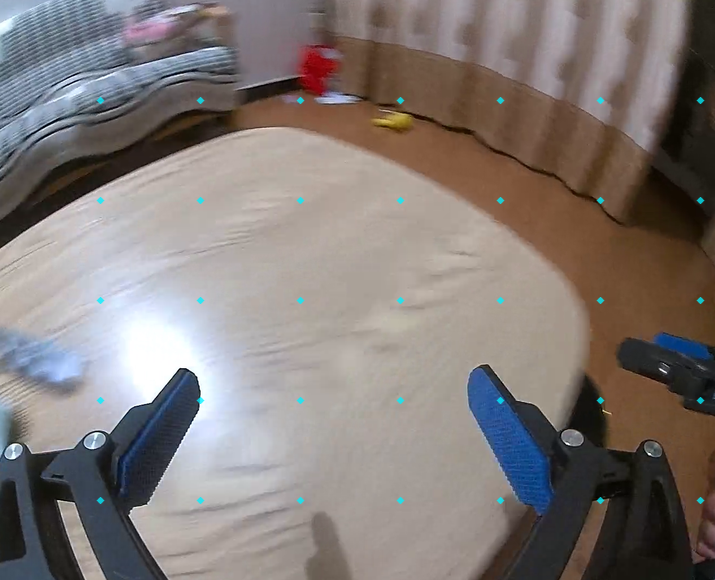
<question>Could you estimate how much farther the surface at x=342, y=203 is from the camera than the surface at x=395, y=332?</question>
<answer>99mm</answer>
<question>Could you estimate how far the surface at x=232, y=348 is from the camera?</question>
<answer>211mm</answer>
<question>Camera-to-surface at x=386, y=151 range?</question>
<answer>1423mm</answer>
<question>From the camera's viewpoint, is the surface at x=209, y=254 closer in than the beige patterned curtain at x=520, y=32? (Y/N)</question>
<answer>Y</answer>
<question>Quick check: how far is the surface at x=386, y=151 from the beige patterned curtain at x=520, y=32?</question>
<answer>955mm</answer>
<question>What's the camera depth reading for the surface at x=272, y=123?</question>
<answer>1582mm</answer>
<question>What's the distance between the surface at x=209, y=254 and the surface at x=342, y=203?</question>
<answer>143mm</answer>
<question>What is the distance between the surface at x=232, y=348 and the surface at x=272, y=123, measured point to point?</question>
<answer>1696mm</answer>
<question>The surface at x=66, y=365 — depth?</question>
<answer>176mm</answer>
